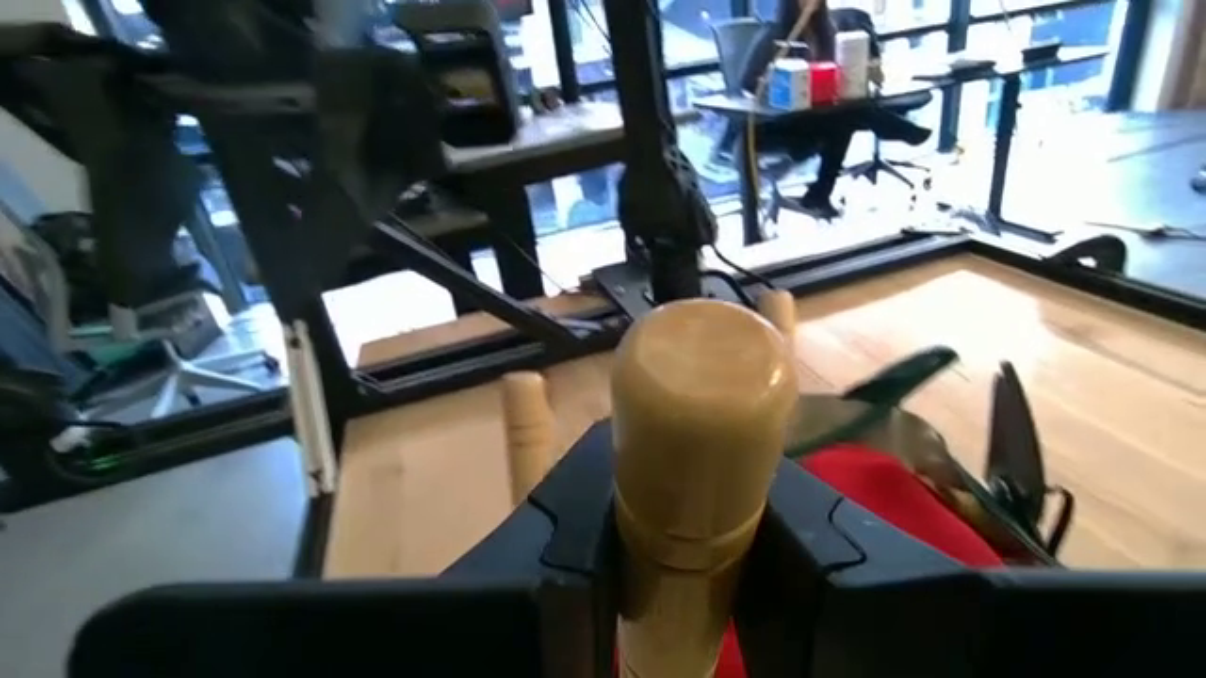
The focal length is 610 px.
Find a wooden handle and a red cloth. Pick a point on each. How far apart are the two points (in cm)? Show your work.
Wooden handle: pixel (701, 370), depth: about 6.1 cm
Red cloth: pixel (873, 471), depth: about 22.5 cm
Offset in the image plane: about 9.9 cm
Depth offset = 22.5 - 6.1 = 16.4 cm
Straight-line distance = sqrt(offset in the image plane^2 + depth offset^2) = sqrt(9.9^2 + 16.4^2) = 19.2 cm
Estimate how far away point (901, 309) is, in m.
0.63
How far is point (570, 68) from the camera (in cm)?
145.6
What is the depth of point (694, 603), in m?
0.08
